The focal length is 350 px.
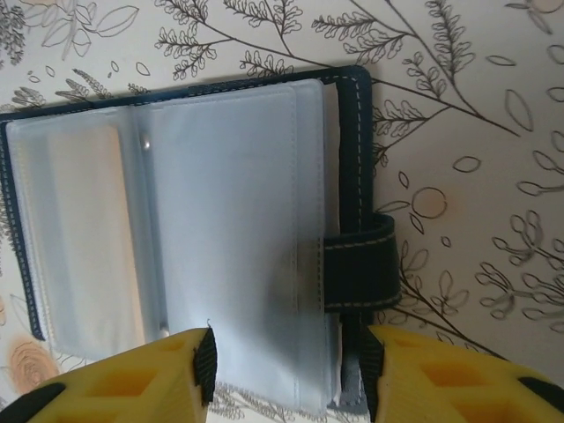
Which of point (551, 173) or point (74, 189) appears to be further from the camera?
point (74, 189)

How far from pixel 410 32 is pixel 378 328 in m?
0.08

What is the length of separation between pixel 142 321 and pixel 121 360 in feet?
0.20

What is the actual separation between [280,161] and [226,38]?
0.152 feet

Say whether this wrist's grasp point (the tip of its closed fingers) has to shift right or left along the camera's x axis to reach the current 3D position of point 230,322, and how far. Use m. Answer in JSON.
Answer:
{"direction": "left", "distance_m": 0.019}

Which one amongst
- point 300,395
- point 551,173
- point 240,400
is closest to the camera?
point 551,173

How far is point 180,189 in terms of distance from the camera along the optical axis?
0.11 m

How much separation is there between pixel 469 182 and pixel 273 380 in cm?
8.3

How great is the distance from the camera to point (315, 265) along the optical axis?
96mm

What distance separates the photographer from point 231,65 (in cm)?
11.1

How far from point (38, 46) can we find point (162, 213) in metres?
0.09

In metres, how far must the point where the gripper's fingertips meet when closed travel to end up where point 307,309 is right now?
0.01

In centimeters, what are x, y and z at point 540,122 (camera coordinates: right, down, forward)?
(6.3, -2.2, 8.4)

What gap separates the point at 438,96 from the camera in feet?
0.30

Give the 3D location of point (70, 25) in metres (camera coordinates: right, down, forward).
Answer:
(-0.083, -0.072, 0.132)

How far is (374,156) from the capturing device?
9.9cm

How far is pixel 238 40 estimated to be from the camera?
0.356 ft

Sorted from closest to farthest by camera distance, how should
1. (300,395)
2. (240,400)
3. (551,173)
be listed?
(551,173)
(300,395)
(240,400)

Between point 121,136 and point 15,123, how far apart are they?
5.7cm

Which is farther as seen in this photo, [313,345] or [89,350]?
[89,350]

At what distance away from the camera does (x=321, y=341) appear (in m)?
0.10

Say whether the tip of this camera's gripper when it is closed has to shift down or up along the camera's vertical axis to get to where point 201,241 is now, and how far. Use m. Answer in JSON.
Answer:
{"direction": "up", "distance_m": 0.026}

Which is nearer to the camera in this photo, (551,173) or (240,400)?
(551,173)

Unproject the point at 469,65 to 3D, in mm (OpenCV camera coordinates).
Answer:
(47, -37, 87)

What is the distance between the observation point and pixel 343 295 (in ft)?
0.30

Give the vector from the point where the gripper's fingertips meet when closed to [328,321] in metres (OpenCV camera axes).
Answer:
(0.011, -0.004, 0.005)

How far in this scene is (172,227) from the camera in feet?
0.38
